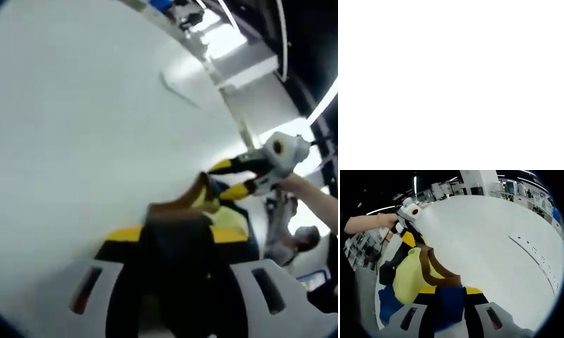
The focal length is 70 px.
[request] Which of the two, the white table seen at column 491, row 233 or the point at column 491, row 285, is further from the camera?
[reply] the white table seen at column 491, row 233
[request] Find the distance between the garment seen at column 415, row 275 and the camera. No need to be exact. Say it as you would aloud.
[reply] twelve centimetres
[request] Okay, the point at column 433, row 193 versus the point at column 402, row 282: which one's closer to the camera?
[reply] the point at column 402, row 282
